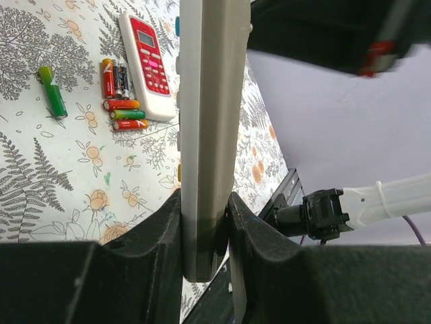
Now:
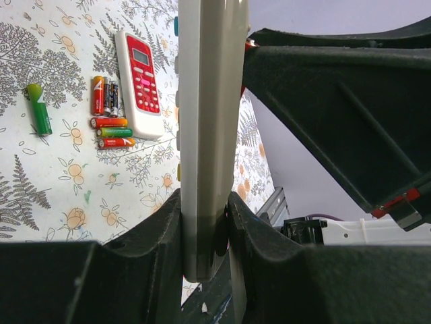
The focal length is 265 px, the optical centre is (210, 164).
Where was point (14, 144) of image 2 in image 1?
[32, 127]
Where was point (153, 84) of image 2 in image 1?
[161, 66]
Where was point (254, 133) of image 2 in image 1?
[263, 115]
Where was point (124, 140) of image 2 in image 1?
[138, 122]
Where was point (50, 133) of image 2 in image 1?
[66, 115]
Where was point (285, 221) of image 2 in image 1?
[303, 197]
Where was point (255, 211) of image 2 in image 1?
[271, 193]
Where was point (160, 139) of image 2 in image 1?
[172, 121]
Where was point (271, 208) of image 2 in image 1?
[286, 190]
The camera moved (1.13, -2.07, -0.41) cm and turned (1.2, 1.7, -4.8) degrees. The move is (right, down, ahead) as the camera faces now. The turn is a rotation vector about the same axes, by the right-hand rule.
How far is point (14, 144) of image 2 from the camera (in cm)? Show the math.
Match in image 1: (32, 127)
Lens distortion: small
Corrected for the turn = (32, 127) rotated by (-1.2, -1.7, 4.8) degrees = (25, 117)
Parallax in y = 117 - 144 = -27 px
Pixels from centre = 117 - 164 = -47 px
Depth = (focal length * move down - pixels from centre * move ahead) / parallax = (265 * (-2.07) - (-47) * (-0.41)) / (-27) = (-548.55 - 19.27) / (-27) = -567.82 / (-27) = 21.0 cm
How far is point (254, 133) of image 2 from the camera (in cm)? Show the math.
Match in image 1: (263, 115)
Lens distortion: small
Corrected for the turn = (263, 115) rotated by (-1.2, -1.7, 4.8) degrees = (258, 125)
Parallax in y = 125 - 133 = -8 px, too small to triangulate
Depth by eye ≈ 71.2 cm
